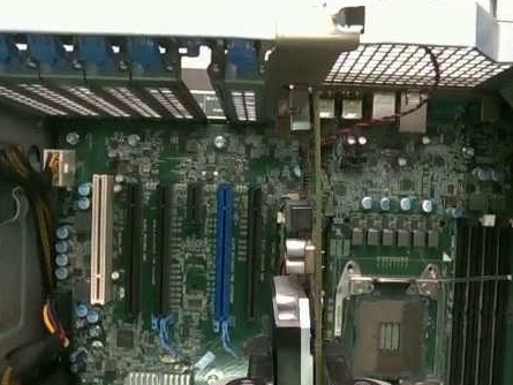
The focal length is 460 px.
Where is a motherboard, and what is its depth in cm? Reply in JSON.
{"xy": [182, 214], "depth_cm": 30.9}
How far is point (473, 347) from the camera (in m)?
0.31
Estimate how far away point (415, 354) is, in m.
0.31
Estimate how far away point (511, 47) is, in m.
0.18
